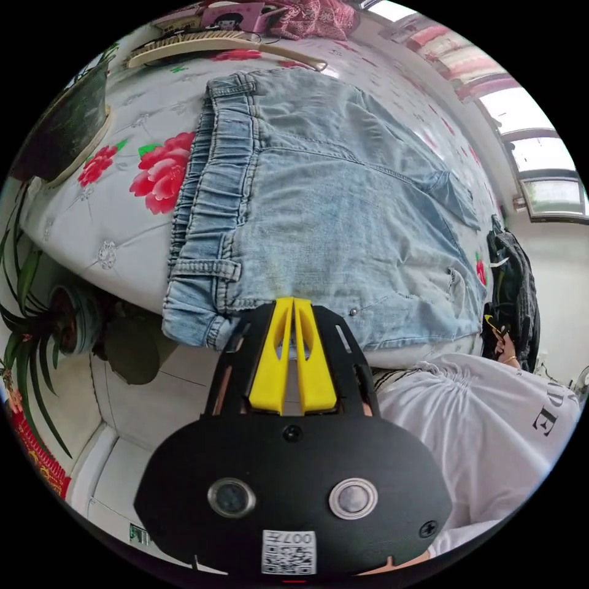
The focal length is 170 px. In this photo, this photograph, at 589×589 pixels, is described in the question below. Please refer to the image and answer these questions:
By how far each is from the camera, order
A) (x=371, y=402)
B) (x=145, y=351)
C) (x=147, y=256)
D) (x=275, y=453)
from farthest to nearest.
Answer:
1. (x=145, y=351)
2. (x=147, y=256)
3. (x=371, y=402)
4. (x=275, y=453)

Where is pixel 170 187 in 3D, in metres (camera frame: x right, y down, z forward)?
(-0.135, -0.119, 0.130)

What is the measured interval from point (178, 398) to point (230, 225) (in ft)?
3.665

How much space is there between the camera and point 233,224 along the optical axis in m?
0.149

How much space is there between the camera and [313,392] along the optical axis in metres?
0.065

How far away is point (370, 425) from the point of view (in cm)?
4.6

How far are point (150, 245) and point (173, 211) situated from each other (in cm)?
4.1

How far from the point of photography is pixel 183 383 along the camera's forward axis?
0.797m

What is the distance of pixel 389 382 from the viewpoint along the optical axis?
0.831 feet

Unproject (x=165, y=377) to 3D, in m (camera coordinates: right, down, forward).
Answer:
(-0.772, 0.457, 0.777)

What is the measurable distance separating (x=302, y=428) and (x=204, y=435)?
1.32 inches

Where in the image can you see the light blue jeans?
(319,208)

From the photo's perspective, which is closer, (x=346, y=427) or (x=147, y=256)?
(x=346, y=427)

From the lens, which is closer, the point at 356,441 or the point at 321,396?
the point at 356,441

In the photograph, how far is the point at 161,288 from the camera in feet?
0.462

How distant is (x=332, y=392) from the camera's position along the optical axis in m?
0.065

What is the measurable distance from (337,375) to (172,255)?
0.171 meters

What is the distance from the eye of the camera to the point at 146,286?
5.34 inches
